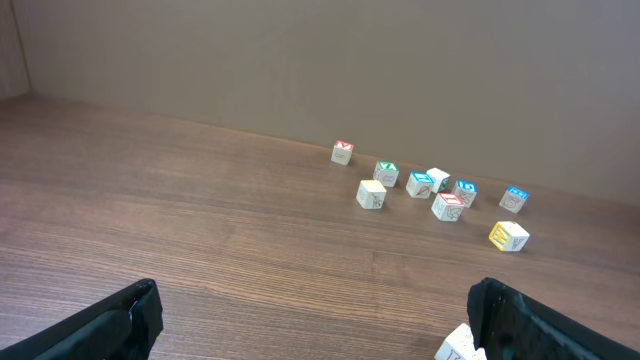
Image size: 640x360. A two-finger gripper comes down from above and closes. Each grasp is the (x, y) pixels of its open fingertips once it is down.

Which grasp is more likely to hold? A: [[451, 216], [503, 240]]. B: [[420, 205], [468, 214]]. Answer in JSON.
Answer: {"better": "B", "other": "finger_hits_object"}

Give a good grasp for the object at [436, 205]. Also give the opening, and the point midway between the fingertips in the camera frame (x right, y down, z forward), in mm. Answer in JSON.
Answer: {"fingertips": [[422, 200], [470, 222]], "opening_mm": 75, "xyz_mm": [187, 46, 485]}

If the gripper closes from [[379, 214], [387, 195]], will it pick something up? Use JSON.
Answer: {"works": false, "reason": "slips"}

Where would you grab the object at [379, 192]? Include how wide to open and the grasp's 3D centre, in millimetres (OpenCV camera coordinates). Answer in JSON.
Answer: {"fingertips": [[346, 199], [390, 199]], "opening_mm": 71, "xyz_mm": [71, 27, 474]}

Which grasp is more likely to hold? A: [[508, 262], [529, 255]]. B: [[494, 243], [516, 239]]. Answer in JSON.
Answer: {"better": "B", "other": "misses"}

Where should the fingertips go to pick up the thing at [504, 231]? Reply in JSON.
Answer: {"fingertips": [[483, 230], [529, 254]]}

